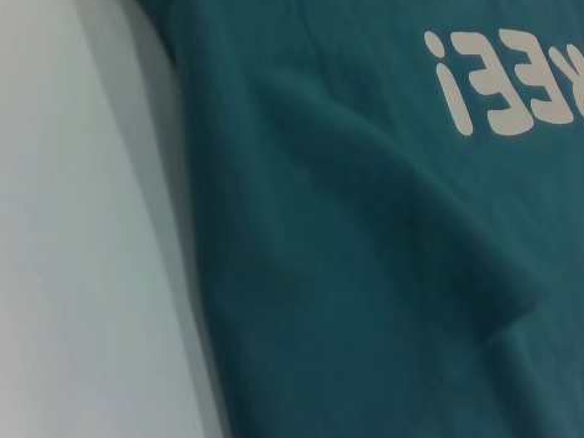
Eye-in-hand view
Prompt: Tell me which of point (x=98, y=236) and point (x=469, y=187) is more distant from the lens.
Response: point (x=469, y=187)

Prompt: Tell me which of point (x=69, y=225) and point (x=527, y=136) is more distant from the lens.
Response: point (x=527, y=136)

Prompt: Tell me which of point (x=335, y=364) and point (x=99, y=416) is more distant from the lens.
Response: point (x=335, y=364)

Prompt: Point (x=99, y=416) from point (x=527, y=136), distance in m? No need to be exact.
Response: 0.25 meters

